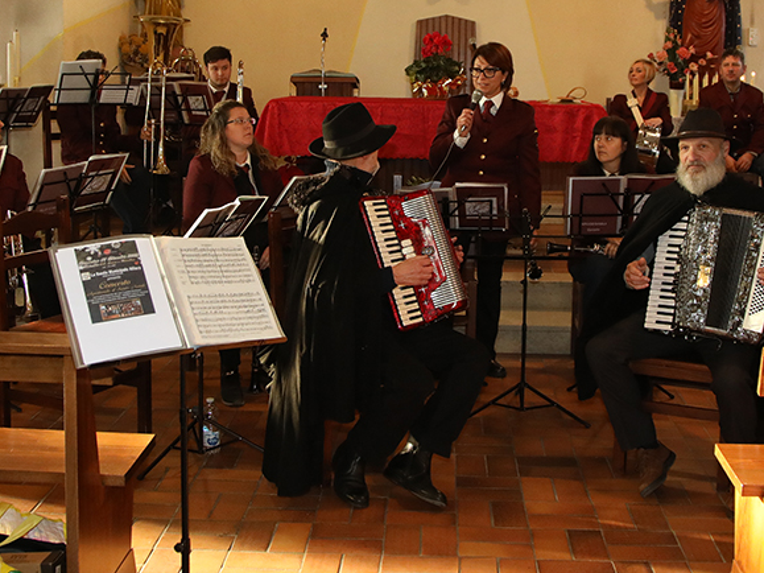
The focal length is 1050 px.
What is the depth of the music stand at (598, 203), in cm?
477.7
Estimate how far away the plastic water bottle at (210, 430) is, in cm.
442.2
